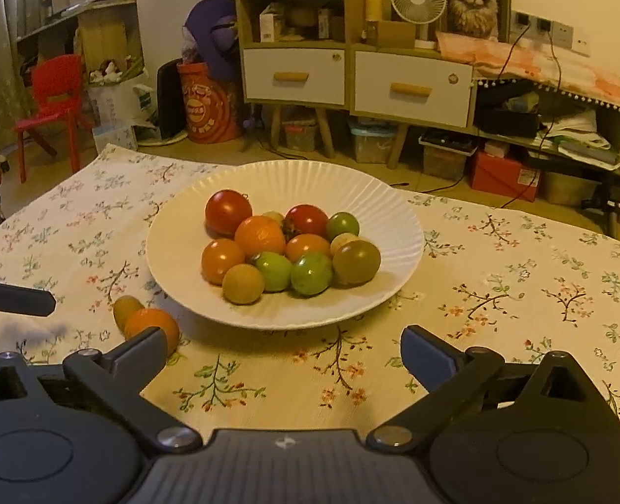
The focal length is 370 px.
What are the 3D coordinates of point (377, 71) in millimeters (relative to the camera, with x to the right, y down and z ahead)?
(207, -531, 987)

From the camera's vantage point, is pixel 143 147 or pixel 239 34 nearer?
pixel 239 34

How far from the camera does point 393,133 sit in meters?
1.118

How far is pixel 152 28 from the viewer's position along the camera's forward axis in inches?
55.86

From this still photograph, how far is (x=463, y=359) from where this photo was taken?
0.320 ft

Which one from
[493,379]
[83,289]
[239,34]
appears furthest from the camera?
[239,34]

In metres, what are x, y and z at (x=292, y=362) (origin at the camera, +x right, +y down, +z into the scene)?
(-0.010, 0.067, 0.217)

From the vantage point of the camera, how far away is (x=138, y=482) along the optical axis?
4.0 centimetres

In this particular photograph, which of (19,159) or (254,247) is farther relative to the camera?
(19,159)

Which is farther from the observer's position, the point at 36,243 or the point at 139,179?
the point at 139,179

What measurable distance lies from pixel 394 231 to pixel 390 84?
34.69 inches

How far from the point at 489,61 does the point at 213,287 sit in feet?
3.281

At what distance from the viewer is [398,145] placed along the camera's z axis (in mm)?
1130

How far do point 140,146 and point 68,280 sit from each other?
4.375 ft

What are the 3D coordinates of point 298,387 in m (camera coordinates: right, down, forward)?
(-0.006, 0.079, 0.203)

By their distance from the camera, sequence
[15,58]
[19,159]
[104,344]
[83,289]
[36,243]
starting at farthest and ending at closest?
[15,58] > [19,159] > [36,243] > [83,289] > [104,344]

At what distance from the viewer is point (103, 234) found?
334 millimetres

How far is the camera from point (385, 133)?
3.696 ft

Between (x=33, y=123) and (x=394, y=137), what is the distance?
1433mm

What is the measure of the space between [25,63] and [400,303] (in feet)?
8.024

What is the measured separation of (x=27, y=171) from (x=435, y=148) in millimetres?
1733

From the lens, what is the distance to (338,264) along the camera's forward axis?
23.7 centimetres

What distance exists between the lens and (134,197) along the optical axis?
396mm
